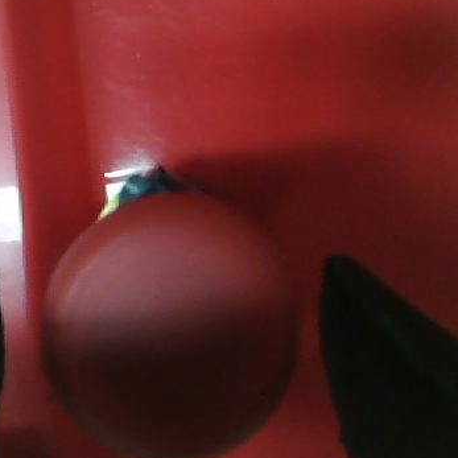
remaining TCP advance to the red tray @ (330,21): 2.8 in.
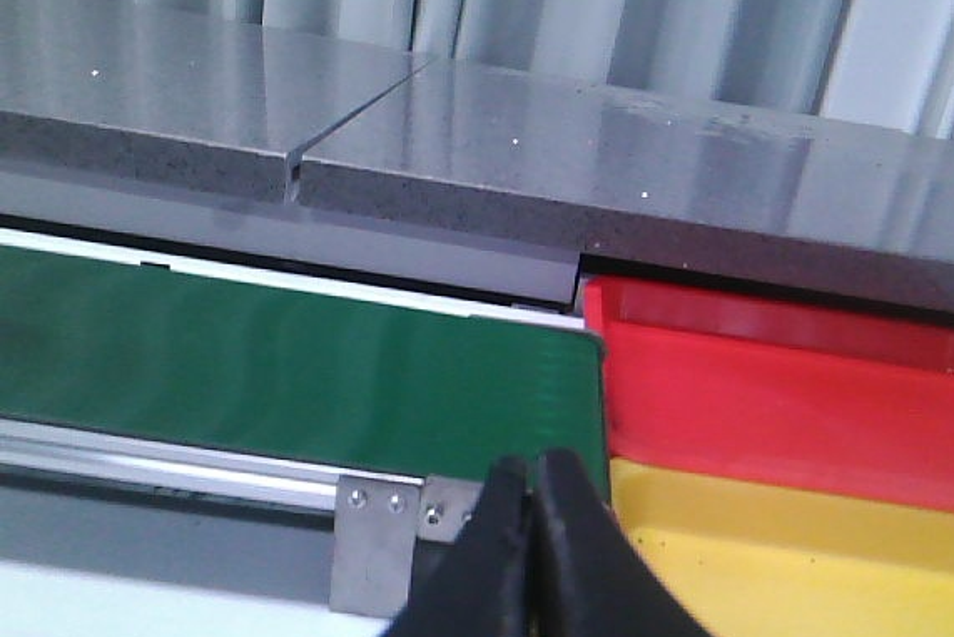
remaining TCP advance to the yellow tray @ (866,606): 8.6 in.
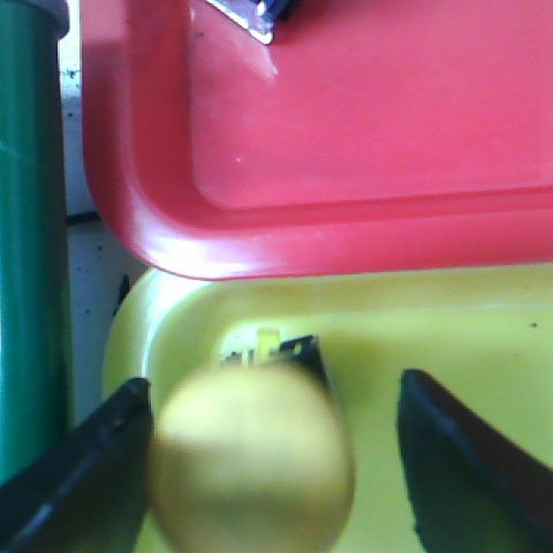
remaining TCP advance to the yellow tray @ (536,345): 2.1 in.
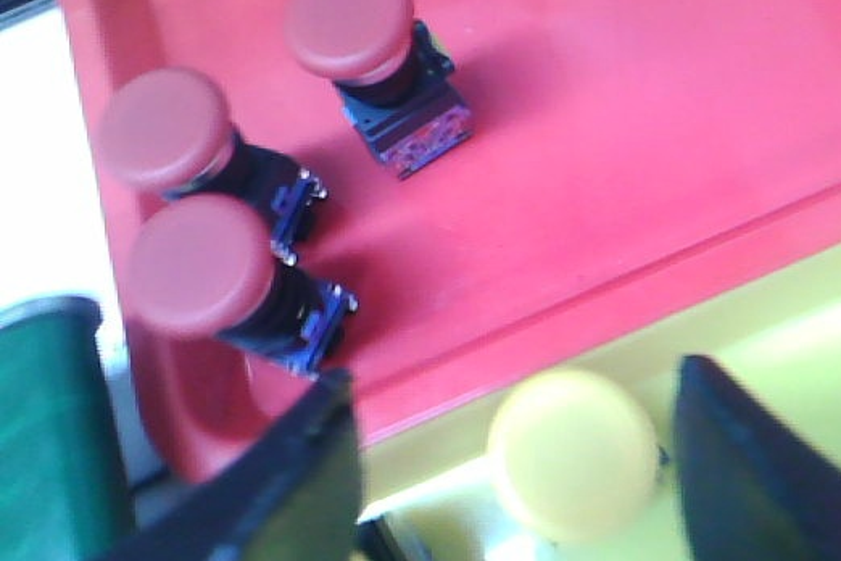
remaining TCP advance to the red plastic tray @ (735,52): 7.6 in.
